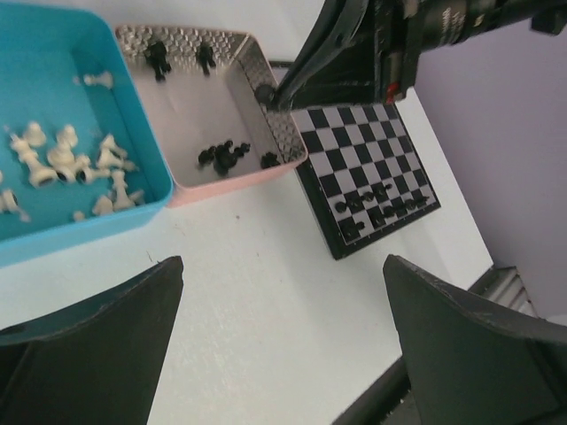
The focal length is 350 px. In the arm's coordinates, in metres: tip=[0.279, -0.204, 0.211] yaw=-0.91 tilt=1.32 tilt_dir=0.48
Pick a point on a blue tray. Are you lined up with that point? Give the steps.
Blue tray: at (89, 232)
Where the gripper would land if lowered vertically: (153, 306)
Gap right in the picture ≈ -0.063 m
Gap up in the picture ≈ 0.048 m
Picture right, in the arm's axes = (cos(yaw), sin(yaw)) = (cos(-0.91), sin(-0.91)) = (0.614, -0.790)
Picture up, in the arm's axes = (-sin(yaw), cos(yaw)) = (0.790, 0.614)
Move = gap right × picture right + gap up × picture up = -0.063 × (0.614, -0.790) + 0.048 × (0.790, 0.614) = (-0.001, 0.079) m
New position = tip + move = (0.279, -0.204) + (-0.001, 0.079) = (0.278, -0.125) m
Distance to move = √((-0.001)² + 0.079²) = 0.079 m
Lined up (within 0.02 m)? 0.079 ≥ 0.02, so no
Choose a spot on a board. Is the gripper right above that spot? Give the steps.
Board: at (368, 169)
Where the gripper would land if lowered vertically: (153, 306)
Gap right in the picture ≈ 0.282 m
Gap up in the picture ≈ 0.216 m
Picture right, in the arm's axes = (cos(yaw), sin(yaw)) = (cos(-0.91), sin(-0.91)) = (0.614, -0.790)
Picture up, in the arm's axes = (-sin(yaw), cos(yaw)) = (0.790, 0.614)
Move = gap right × picture right + gap up × picture up = 0.282 × (0.614, -0.790) + 0.216 × (0.790, 0.614) = (0.344, -0.090) m
New position = tip + move = (0.279, -0.204) + (0.344, -0.090) = (0.623, -0.294) m
Distance to move = √(0.344² + (-0.090)²) = 0.356 m
Lined up (within 0.02 m)? 0.356 ≥ 0.02, so no
